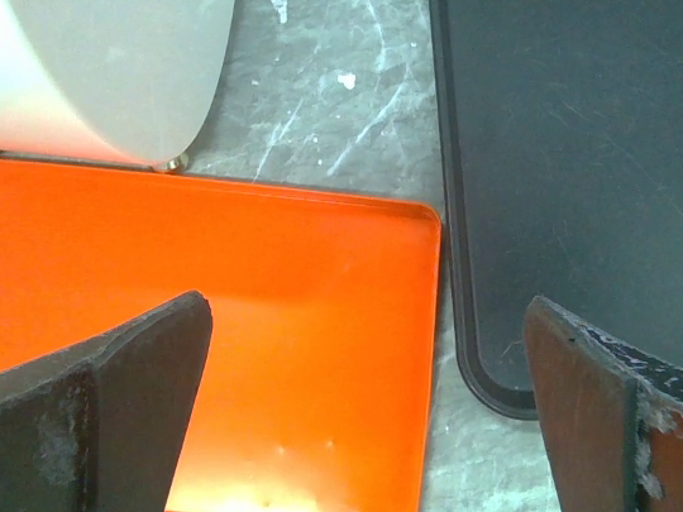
Starting from the centre of the picture, which direction leads toward the black tray located at 638,159, left or right?
right
If the robot kept only the left half of the image, would the part of the black tray located at 638,159 still be visible?
no
After mirroring the image top-to-bottom, is the orange lid located at 181,242 on the left or right side?
left
